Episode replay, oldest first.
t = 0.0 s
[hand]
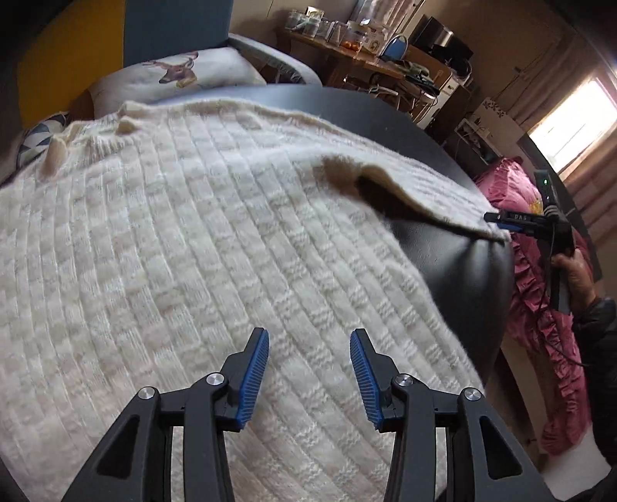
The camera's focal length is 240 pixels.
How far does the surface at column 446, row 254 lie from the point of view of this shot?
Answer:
244 mm
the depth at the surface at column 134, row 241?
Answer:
128 mm
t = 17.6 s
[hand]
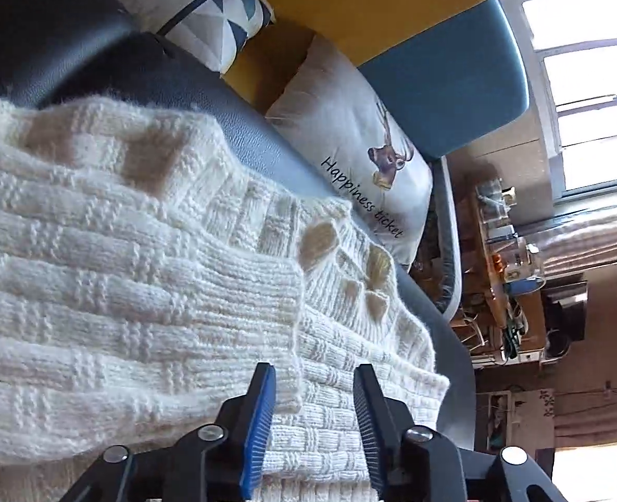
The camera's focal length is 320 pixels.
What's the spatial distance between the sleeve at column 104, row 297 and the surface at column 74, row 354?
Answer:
26 mm
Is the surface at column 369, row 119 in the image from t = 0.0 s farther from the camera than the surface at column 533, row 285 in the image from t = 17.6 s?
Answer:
no
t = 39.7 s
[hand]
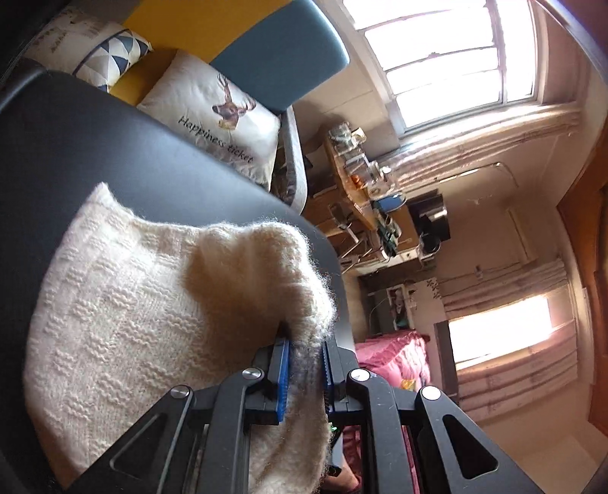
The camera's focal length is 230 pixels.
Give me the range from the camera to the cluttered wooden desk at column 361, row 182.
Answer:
1266 mm
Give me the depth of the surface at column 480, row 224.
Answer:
2241 mm
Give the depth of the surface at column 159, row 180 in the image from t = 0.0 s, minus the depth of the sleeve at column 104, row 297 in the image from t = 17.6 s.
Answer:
46 mm
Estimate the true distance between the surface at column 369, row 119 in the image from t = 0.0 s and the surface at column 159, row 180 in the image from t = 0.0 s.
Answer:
386 mm
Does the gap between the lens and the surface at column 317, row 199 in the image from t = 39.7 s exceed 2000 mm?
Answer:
no
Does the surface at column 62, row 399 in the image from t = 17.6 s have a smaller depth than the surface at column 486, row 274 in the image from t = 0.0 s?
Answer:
yes
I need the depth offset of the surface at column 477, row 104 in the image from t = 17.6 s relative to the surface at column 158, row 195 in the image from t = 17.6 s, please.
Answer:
580 mm
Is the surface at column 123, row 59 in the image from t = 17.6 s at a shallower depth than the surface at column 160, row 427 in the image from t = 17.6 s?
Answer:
no
